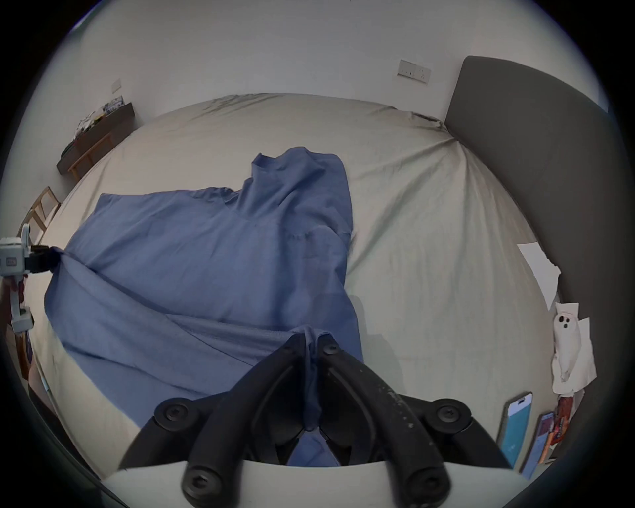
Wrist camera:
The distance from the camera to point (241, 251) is 20.2 cm.
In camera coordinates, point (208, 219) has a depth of 23.1 cm.
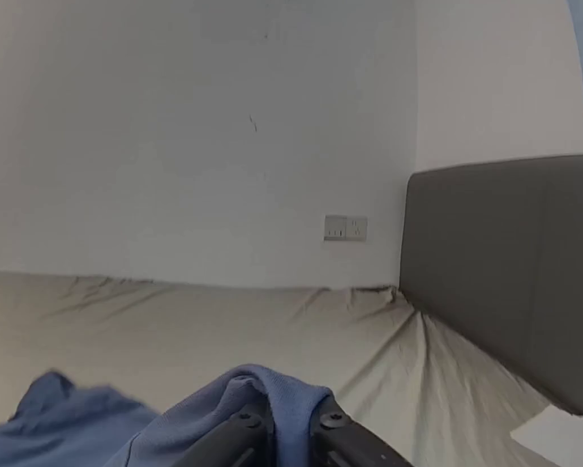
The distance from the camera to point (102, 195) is 118.0 cm.
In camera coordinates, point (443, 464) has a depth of 34.4 cm.
